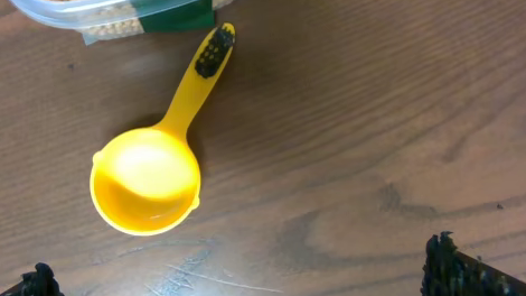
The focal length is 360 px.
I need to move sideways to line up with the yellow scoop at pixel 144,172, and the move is 53 millimetres left.
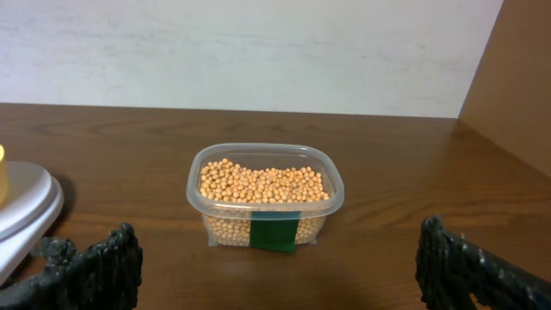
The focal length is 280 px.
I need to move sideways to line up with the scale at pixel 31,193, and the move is 254 millimetres left.
